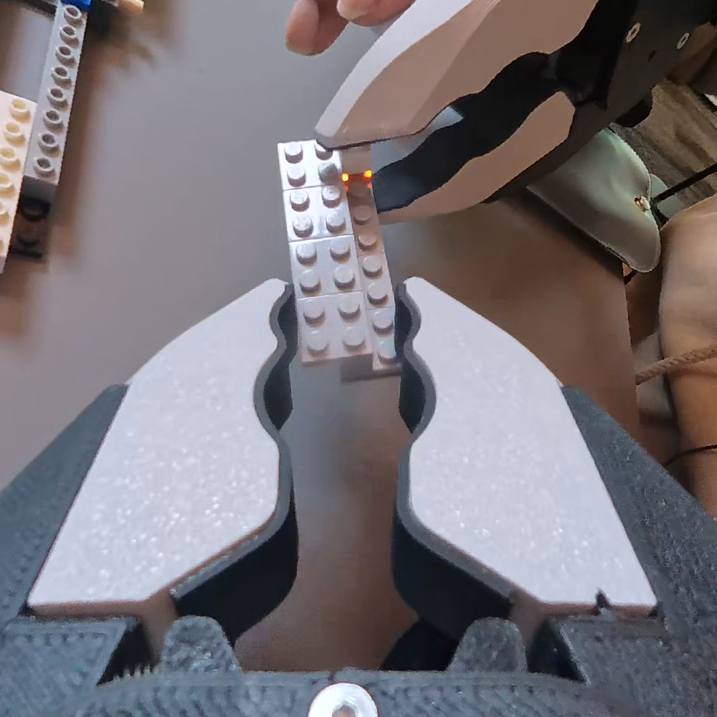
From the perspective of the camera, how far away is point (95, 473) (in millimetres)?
78

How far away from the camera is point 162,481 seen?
0.077 m

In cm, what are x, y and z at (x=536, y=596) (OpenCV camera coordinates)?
(2.0, 2.6, 6.6)

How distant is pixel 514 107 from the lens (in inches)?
6.86

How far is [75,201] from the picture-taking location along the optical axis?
0.535ft

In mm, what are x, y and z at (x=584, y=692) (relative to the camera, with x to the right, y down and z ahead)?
(20, 30, 54)

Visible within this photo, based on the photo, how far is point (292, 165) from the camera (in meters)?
0.144

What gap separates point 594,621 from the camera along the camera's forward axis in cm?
6.4

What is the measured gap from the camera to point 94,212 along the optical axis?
0.542 feet

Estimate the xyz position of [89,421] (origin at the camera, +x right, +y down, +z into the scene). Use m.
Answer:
(-0.040, 0.009, 0.087)

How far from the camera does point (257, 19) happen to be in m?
0.231

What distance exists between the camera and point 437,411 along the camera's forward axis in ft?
0.296
